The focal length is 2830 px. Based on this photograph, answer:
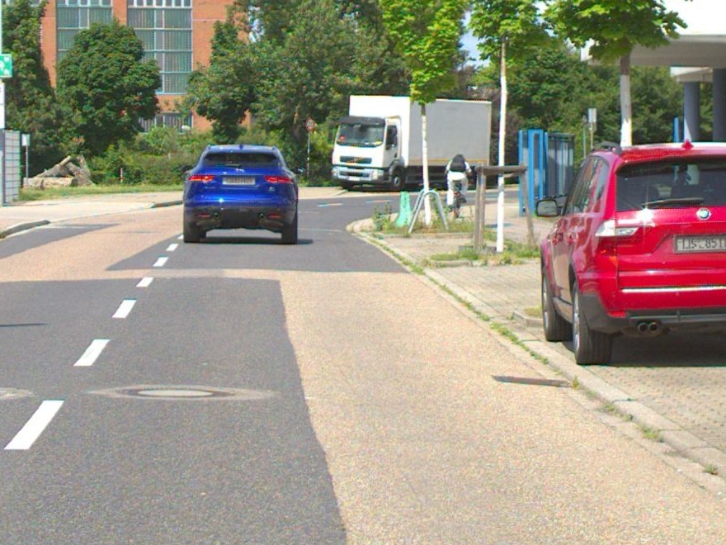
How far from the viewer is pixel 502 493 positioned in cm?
1345

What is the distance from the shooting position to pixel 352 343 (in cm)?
2426

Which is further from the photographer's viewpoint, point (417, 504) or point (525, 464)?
point (525, 464)

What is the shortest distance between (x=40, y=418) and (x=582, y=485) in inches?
164

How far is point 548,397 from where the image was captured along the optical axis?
64.0 feet

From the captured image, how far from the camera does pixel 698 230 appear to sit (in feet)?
67.5

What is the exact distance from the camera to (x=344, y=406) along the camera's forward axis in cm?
1803

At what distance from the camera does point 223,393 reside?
737 inches

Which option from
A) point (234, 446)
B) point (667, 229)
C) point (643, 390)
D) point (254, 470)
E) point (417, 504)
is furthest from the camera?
point (667, 229)

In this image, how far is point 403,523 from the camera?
39.7ft

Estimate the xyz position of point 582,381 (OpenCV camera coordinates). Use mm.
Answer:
(1639, 802, 21235)

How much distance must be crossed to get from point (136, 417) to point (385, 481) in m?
3.37

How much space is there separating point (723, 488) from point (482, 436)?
245 centimetres

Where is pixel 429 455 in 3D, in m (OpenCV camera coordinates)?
(0.36, 0.97, 15.21)

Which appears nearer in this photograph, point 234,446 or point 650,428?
point 234,446

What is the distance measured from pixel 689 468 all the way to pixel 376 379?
17.8 feet

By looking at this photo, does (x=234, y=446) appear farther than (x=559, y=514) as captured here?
Yes

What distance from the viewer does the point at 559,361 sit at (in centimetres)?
2298

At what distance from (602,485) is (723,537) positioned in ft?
6.51

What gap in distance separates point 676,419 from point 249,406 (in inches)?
105

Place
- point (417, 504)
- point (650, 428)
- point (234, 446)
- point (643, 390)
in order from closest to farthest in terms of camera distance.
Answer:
1. point (417, 504)
2. point (234, 446)
3. point (650, 428)
4. point (643, 390)

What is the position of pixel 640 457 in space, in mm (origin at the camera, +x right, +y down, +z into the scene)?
(1529, 1010, 15680)

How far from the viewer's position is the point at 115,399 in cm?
1821
